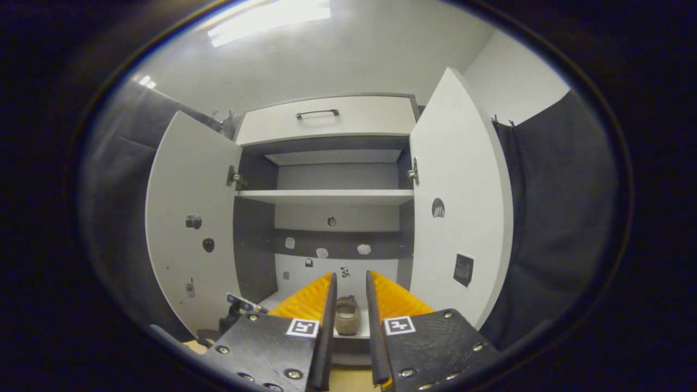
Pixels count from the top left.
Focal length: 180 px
Depth-wise, the spot at (462, 90) or the spot at (303, 312): which comes first? Format: JSON
Answer: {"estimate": "spot at (303, 312)"}
Check whether the distance from the camera to the spot at (216, 274) exceeds 0.1 meters. Format: JSON
Answer: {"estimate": true}
How far is the spot at (303, 77) from me, looking through this camera in metres? Format: JSON
Answer: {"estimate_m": 0.858}
